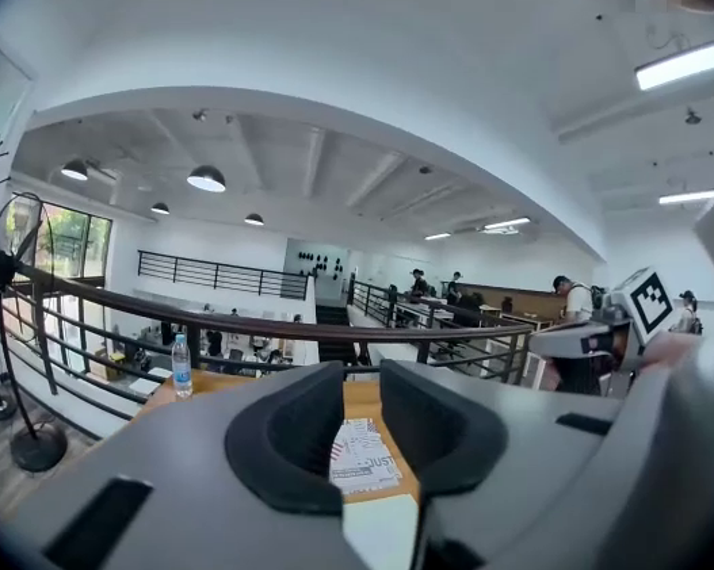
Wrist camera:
Prompt: Depth reading at point x=232, y=155? Round it.
Response: ~12 ft.

Prompt: Depth reading at point x=243, y=175? Round it.
Response: ~14 ft.

Prompt: Depth reading at point x=240, y=138? Round it.
Response: ~10 ft.

Prompt: Depth reading at point x=449, y=141? Round it.
Response: ~4 ft.

Prompt: Depth reading at point x=218, y=190? Round it.
Response: ~7 ft.

